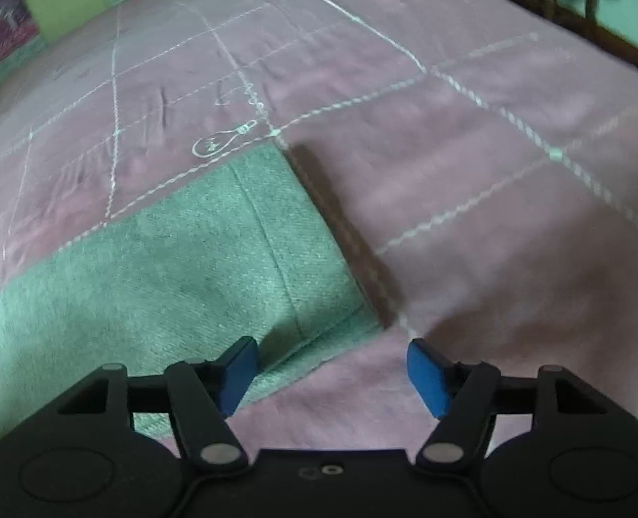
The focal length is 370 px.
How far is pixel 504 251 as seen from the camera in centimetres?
17.1

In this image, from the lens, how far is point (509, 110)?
230mm

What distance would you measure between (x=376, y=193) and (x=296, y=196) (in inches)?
1.86

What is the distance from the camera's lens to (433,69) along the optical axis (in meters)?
0.28

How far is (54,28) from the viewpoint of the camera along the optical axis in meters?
1.14

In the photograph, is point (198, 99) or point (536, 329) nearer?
point (536, 329)

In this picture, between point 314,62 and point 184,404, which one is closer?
point 184,404

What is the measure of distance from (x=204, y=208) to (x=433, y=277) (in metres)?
0.13

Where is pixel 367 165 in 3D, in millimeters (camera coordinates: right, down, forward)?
(30, -58, 228)

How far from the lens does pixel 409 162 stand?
0.22 metres

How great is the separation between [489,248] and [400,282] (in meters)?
0.05

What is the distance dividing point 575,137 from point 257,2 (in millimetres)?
469

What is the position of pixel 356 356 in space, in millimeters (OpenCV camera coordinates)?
(16, 42, 160)

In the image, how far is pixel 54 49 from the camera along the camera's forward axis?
0.76 meters

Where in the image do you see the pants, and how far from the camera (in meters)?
(222, 247), 0.196 meters

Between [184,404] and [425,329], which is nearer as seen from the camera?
[184,404]

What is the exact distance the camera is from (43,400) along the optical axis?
0.17 metres

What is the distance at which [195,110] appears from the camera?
322 mm
